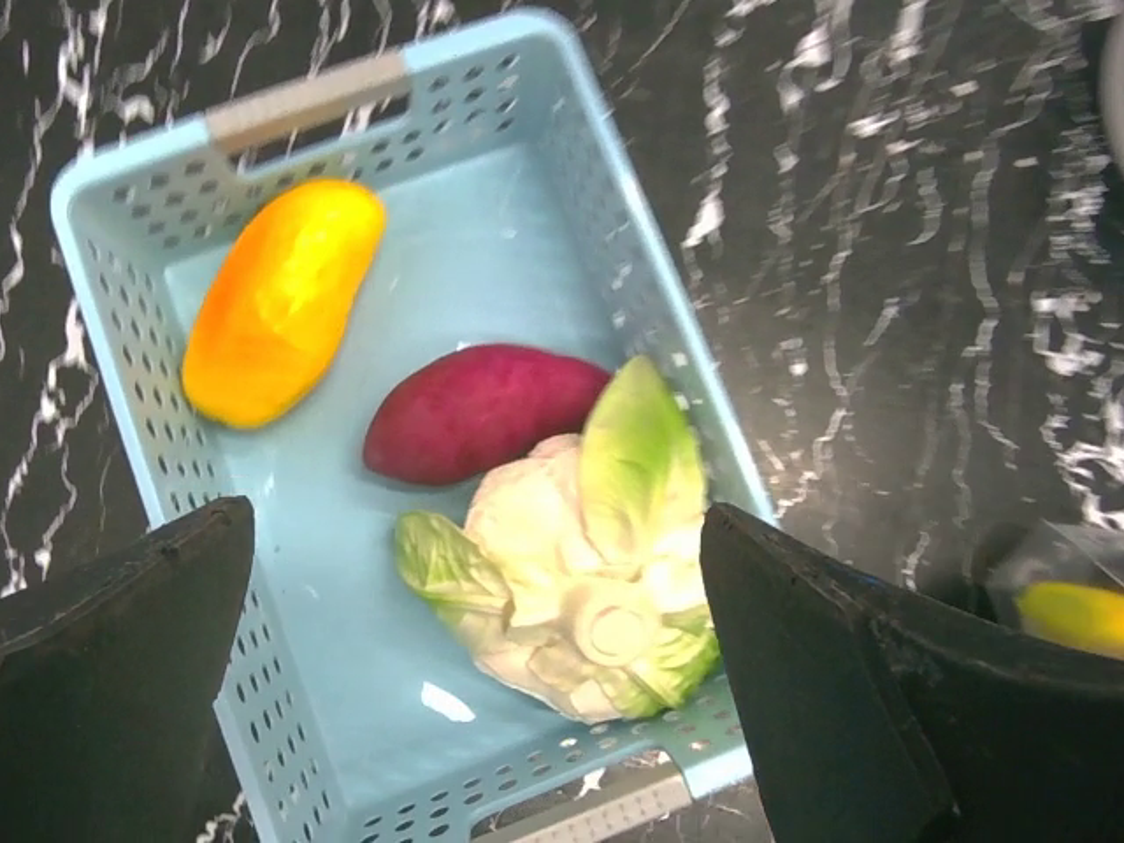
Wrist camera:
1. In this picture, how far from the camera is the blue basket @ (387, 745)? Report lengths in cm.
About 33.9 centimetres
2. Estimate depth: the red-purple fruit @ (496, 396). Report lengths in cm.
About 31.2 centimetres
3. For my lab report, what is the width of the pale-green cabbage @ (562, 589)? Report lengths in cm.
About 10.7 centimetres
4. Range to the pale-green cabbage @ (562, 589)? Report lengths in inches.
About 10.7 inches
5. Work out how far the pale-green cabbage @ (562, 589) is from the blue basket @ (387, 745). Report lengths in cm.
About 12.9 centimetres
